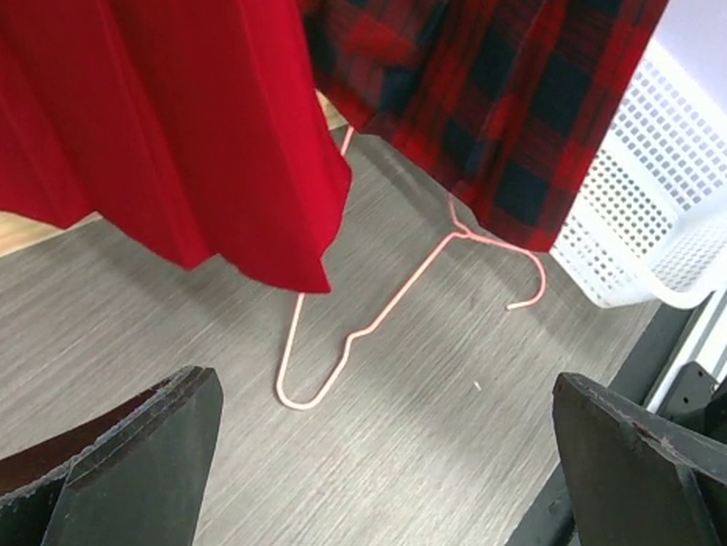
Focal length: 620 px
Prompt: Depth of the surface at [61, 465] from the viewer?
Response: 8.6 cm

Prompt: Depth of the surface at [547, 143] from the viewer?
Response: 44.1 cm

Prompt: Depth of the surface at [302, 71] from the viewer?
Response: 27.6 cm

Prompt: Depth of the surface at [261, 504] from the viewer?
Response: 42.3 cm

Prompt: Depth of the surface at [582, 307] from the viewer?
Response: 59.5 cm

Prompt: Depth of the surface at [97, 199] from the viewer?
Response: 36.0 cm

